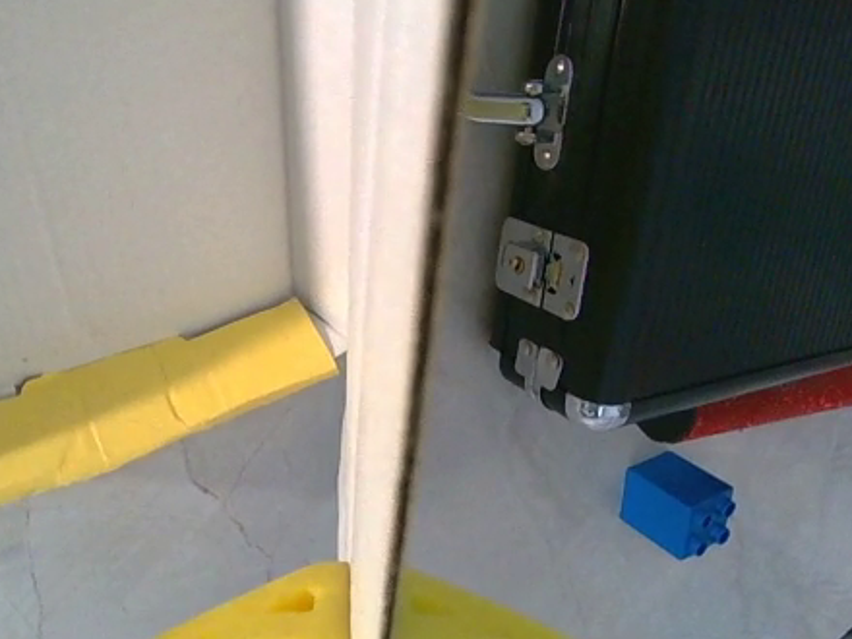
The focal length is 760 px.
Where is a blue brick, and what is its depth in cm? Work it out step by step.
Position in the image: (680, 506)
Edge pixels: (654, 542), (699, 467)
Span in pixels = sqrt((699 - 654)^2 + (542 - 467)^2) = 87 px
Actual span: about 4.3 cm
Distance = focal length * actual span / span in pixels = 760 * 4.3 / 87 = 37.6 cm
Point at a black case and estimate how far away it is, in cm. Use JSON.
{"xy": [758, 12], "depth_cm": 21.9}
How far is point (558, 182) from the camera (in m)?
0.25
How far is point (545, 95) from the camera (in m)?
0.24
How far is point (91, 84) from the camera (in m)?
0.20
